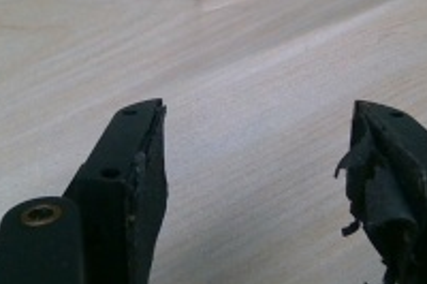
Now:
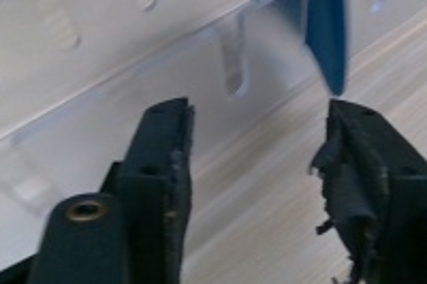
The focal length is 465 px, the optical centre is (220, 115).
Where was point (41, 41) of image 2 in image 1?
out of view
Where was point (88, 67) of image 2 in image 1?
out of view
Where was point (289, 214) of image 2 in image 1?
out of view
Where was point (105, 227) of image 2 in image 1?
on the gripper
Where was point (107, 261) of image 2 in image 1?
on the gripper
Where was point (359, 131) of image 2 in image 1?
on the gripper
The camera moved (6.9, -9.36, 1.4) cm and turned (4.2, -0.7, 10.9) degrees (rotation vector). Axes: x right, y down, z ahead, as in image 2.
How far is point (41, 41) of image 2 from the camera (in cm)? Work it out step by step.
Same point in image 1: out of view, so can't triangulate
Depth ≈ 18.5 cm
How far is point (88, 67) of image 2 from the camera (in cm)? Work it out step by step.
Same point in image 1: out of view, so can't triangulate
Depth ≈ 20.9 cm
